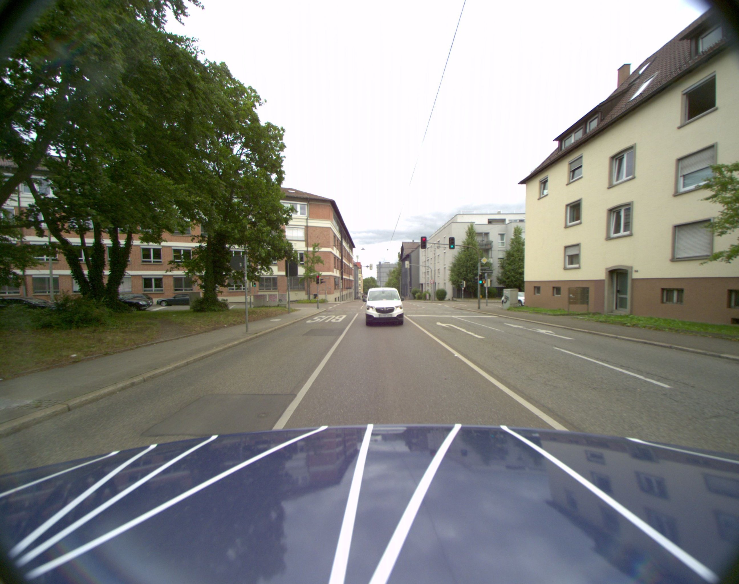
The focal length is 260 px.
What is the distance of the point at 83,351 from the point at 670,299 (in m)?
21.8

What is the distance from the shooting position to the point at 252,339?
30.3 ft

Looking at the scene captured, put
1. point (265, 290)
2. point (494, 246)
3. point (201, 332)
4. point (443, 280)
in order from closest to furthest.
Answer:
point (201, 332)
point (265, 290)
point (494, 246)
point (443, 280)

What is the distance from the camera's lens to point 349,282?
232 ft

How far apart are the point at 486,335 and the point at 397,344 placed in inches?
161

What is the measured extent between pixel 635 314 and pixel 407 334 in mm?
12565

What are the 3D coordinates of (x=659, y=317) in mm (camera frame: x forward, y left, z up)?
(12276, -13644, -1058)

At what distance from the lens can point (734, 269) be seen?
381 inches

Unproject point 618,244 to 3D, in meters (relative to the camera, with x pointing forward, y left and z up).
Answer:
(14.28, -13.61, 2.75)

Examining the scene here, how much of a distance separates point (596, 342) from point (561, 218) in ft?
44.0

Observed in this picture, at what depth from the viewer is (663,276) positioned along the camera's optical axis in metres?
12.1

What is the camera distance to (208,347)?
7815 millimetres

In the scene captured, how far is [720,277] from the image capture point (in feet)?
33.2

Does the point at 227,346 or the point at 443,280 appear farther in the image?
the point at 443,280

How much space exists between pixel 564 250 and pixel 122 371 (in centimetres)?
2325

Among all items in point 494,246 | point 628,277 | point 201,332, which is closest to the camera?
point 201,332

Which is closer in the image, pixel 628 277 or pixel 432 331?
pixel 432 331

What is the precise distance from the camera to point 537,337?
9.79 m

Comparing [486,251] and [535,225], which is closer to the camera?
[535,225]

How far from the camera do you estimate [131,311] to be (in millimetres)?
15261

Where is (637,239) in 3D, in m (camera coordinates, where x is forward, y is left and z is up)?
(13.22, -13.60, 2.82)

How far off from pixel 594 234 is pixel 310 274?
29.3 meters

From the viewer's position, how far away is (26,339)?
7.17 metres
